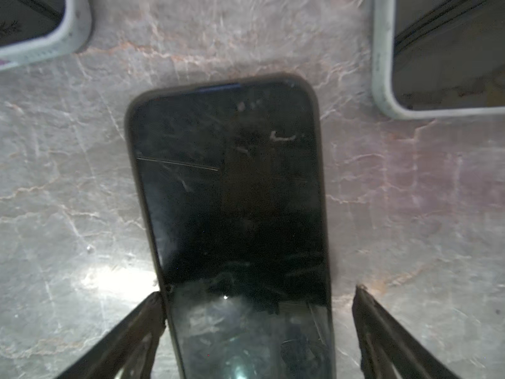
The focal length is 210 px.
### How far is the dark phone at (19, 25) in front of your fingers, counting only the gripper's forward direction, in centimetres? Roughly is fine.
3

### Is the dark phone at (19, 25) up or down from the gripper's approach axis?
up

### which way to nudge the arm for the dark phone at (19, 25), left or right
left

